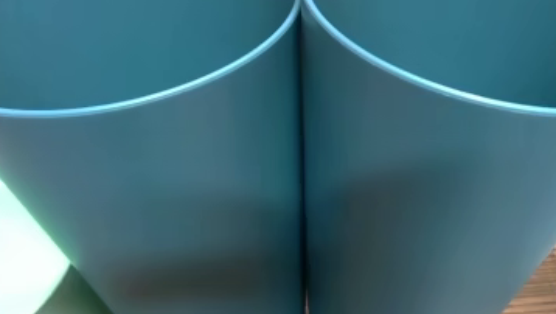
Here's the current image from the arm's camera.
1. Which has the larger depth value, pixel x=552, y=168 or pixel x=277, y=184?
pixel x=277, y=184
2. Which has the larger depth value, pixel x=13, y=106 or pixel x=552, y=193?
pixel x=13, y=106
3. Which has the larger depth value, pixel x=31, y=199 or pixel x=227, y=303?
pixel x=227, y=303
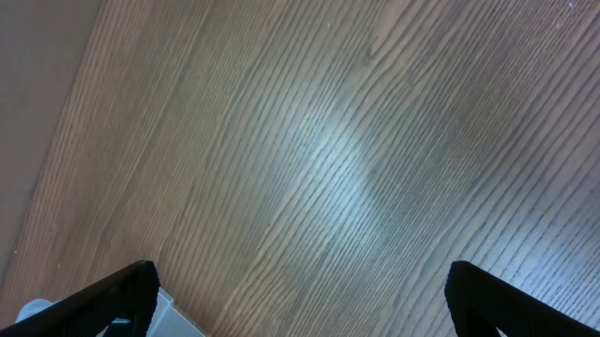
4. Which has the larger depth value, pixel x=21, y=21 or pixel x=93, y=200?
pixel x=93, y=200
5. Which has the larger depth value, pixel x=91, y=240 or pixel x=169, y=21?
pixel x=91, y=240
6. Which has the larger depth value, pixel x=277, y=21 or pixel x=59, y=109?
pixel x=59, y=109
